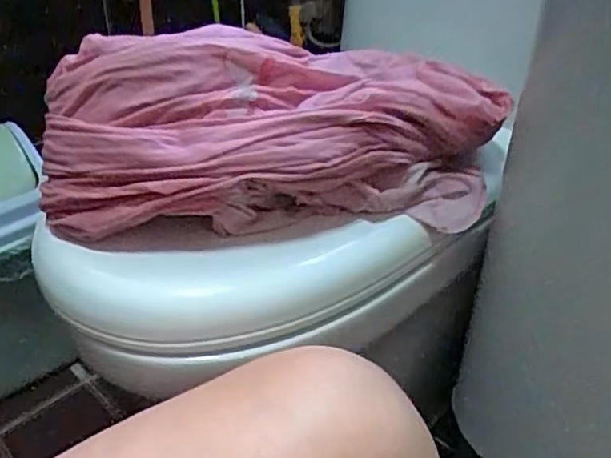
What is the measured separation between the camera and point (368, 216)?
0.499 meters

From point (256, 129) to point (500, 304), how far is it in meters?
0.316

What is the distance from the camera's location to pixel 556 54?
417mm

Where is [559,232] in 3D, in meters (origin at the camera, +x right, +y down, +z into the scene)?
(0.225, 0.003, 0.546)

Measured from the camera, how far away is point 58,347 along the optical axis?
86.3cm

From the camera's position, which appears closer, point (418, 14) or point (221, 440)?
point (221, 440)

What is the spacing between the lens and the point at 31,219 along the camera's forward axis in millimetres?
738

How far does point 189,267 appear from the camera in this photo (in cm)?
45.2

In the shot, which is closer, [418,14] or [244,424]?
[244,424]

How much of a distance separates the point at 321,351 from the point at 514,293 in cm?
28.8

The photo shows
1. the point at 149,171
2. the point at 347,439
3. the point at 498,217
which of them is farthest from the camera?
the point at 498,217

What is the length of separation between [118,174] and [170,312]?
4.30 inches

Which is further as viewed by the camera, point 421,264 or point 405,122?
point 421,264

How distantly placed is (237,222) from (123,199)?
3.49 inches

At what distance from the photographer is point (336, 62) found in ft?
1.619

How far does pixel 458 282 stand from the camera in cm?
59.4

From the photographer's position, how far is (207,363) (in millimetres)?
452

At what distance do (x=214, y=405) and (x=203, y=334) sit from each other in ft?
0.332

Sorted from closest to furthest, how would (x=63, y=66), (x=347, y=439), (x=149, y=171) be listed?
(x=347, y=439) < (x=149, y=171) < (x=63, y=66)

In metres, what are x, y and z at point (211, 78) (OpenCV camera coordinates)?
(-0.068, -0.109, 0.431)

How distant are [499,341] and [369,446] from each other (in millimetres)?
329

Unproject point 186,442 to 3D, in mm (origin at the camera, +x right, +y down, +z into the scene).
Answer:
(-66, 118, 330)

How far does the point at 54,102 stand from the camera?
0.479 metres
